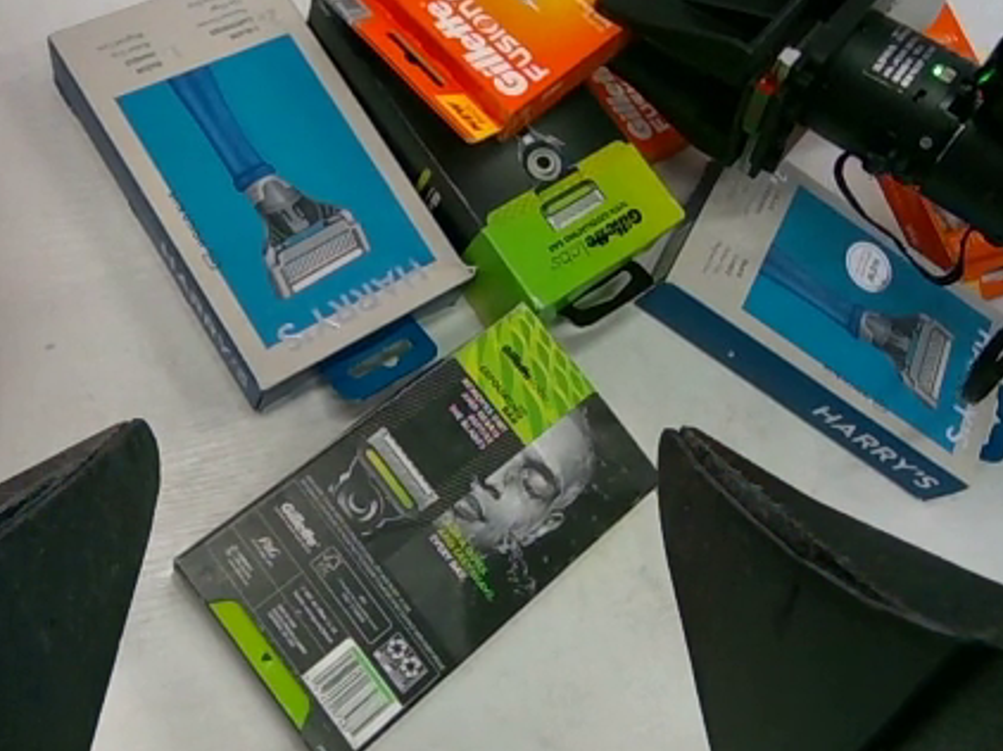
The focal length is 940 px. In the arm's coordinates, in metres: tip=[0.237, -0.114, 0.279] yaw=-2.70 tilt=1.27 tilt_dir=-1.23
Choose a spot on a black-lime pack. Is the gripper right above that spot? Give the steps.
Black-lime pack: pixel (402, 547)
Where the gripper would land: (269, 580)
Gap right in the image ≈ 0.050 m
Gap up in the image ≈ 0.014 m
Image right, in the arm's axes = (cos(yaw), sin(yaw)) = (cos(-2.70), sin(-2.70)) = (-0.904, -0.427)
Image up, in the arm's axes = (-sin(yaw), cos(yaw)) = (0.427, -0.904)
Move = gap right * image right + gap up * image up = 0.050 * (-0.904, -0.427) + 0.014 * (0.427, -0.904) = (-0.039, -0.034) m
Goal = tip + move = (0.237, -0.114) + (-0.039, -0.034) = (0.198, -0.148) m
Distance to move = sqrt((-0.039)^2 + (-0.034)^2) = 0.052 m
Lined up (within 0.02 m)? 0.052 >= 0.02, so no
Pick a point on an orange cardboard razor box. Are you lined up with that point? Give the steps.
Orange cardboard razor box: pixel (476, 8)
Where the gripper would land: (269, 580)
Gap right in the image ≈ 0.070 m
Gap up in the image ≈ 0.247 m
Image right, in the arm's axes = (cos(yaw), sin(yaw)) = (cos(-2.70), sin(-2.70)) = (-0.904, -0.427)
Image up, in the arm's axes = (-sin(yaw), cos(yaw)) = (0.427, -0.904)
Move = gap right * image right + gap up * image up = 0.070 * (-0.904, -0.427) + 0.247 * (0.427, -0.904) = (0.042, -0.253) m
Goal = tip + move = (0.237, -0.114) + (0.042, -0.253) = (0.279, -0.367) m
Distance to move = sqrt(0.042^2 + (-0.253)^2) = 0.256 m
Lined up (within 0.02 m)? 0.256 >= 0.02, so no
